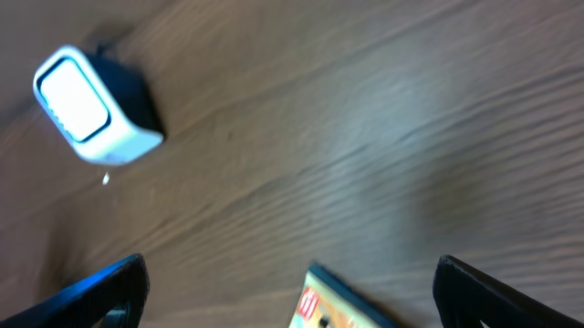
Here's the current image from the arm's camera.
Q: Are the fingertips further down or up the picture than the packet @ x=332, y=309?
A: up
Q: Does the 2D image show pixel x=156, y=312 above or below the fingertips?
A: below
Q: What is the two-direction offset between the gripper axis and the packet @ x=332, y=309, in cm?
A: 4.2 cm right; 18.6 cm down
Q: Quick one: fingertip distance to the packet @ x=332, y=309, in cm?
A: 23.4 cm
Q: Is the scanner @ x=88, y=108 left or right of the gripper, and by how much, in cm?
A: 22.6 cm left
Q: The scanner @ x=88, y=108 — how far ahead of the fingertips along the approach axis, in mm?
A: 249 mm
